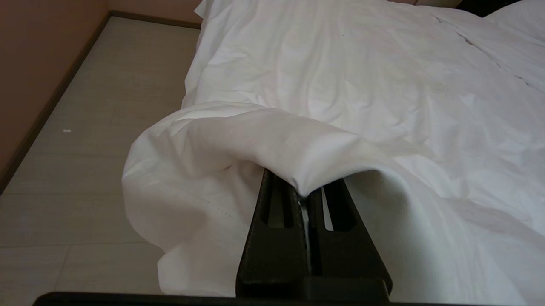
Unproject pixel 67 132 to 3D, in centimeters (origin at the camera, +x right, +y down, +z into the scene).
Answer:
(-94.2, -10.7, 123.3)

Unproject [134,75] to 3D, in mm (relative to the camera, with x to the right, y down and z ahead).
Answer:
(-829, -474, 1609)

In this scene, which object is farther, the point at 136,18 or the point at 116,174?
the point at 136,18

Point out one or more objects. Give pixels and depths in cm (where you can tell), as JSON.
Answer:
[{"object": "bed", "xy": [383, 63]}, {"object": "floor", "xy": [85, 128], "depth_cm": 127.6}]

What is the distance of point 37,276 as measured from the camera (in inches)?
33.17

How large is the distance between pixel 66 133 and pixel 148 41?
955 mm

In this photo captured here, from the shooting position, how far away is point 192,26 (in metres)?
2.104

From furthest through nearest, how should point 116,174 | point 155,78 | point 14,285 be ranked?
point 155,78
point 116,174
point 14,285

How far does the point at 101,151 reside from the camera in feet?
3.962

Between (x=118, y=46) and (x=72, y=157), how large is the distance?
37.04 inches

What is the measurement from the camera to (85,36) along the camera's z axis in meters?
1.588

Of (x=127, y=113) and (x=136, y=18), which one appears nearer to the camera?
(x=127, y=113)

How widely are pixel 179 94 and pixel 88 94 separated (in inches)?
17.88

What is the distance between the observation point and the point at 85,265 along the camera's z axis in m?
0.894

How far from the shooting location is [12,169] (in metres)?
1.007

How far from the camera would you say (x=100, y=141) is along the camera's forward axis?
4.071ft

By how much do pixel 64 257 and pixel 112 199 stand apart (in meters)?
0.244

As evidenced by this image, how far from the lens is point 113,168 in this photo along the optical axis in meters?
1.160
